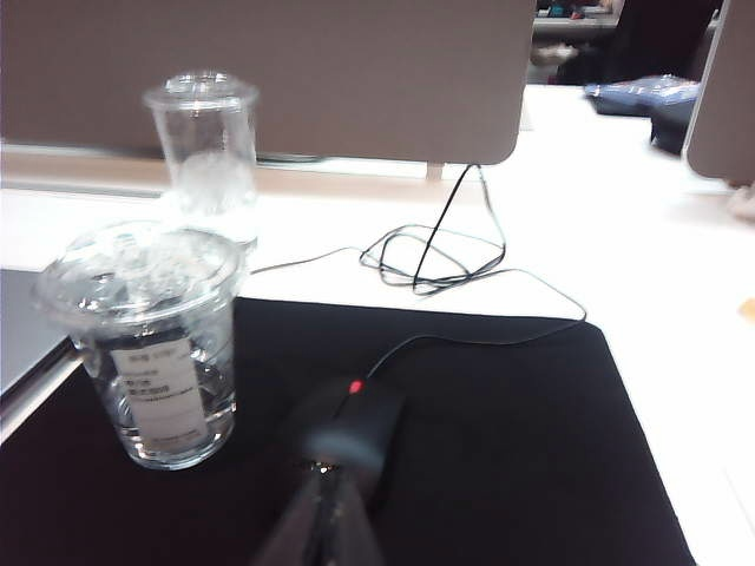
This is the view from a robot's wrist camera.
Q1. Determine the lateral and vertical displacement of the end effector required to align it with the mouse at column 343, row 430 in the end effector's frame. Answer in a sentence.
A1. The alignment correction needed for the mouse at column 343, row 430 in the gripper's own frame is 0.6 in left and 5.0 in down.

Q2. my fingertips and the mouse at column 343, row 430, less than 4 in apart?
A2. no

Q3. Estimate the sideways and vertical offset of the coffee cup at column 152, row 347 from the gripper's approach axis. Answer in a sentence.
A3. The sideways and vertical offset from the gripper's axis to the coffee cup at column 152, row 347 is 3.8 in left and 2.7 in down.

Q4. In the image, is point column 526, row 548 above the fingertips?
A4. No.

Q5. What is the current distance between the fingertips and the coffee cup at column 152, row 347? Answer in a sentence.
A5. Distance from the claw tips to the coffee cup at column 152, row 347 is estimated at 6.8 in.

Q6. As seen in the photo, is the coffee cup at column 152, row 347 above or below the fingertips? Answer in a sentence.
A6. The coffee cup at column 152, row 347 appears above the fingertips in the photo.

